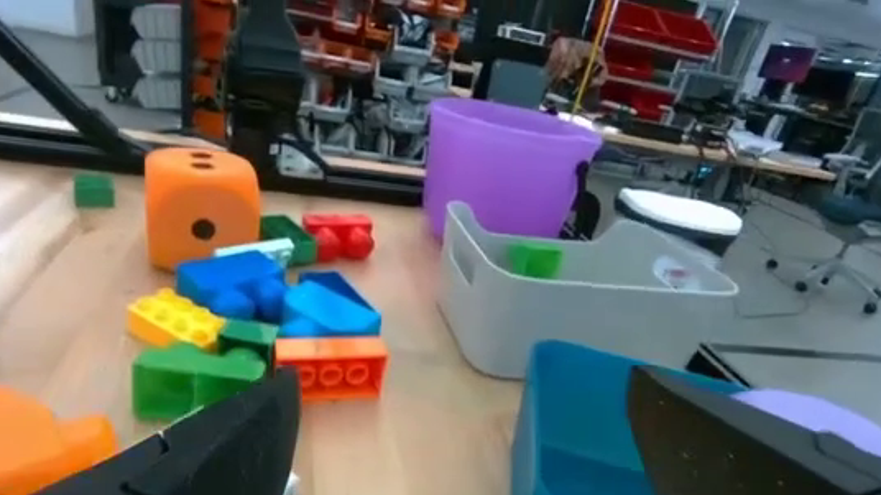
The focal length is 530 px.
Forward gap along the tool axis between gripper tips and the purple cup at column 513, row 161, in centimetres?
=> I'd say 40.1 cm.
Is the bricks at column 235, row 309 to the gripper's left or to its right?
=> My answer: left.
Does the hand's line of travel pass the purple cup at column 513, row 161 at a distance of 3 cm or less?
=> no
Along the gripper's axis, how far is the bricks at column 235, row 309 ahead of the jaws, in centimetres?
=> The bricks at column 235, row 309 is 22.1 cm ahead.
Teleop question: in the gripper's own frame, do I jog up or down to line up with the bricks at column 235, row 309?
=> In the end effector's frame, the vertical direction toward the bricks at column 235, row 309 is down.
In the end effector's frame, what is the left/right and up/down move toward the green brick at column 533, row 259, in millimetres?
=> Go 86 mm to the right and 65 mm down.
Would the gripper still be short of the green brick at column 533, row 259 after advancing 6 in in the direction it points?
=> yes
